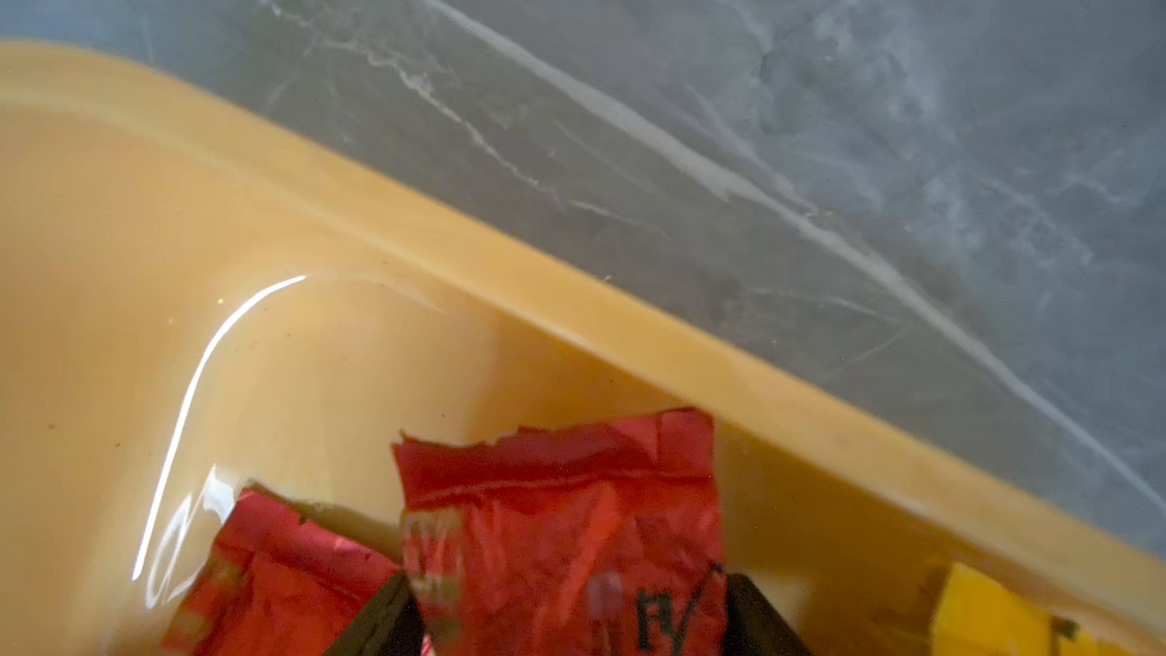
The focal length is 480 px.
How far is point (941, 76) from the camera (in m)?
0.102
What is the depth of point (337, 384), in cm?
10.8
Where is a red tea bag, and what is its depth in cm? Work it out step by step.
Position in the image: (562, 530)
Edges: (419, 604), (724, 576)
Apparent size = √((724 - 419)² + (604 - 576)²) = 306 px
Real size ≈ 4.7 cm
Depth = focal length × real size / apparent size = 480 × 4.7 / 306 = 7.4 cm
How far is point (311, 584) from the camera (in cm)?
10.3
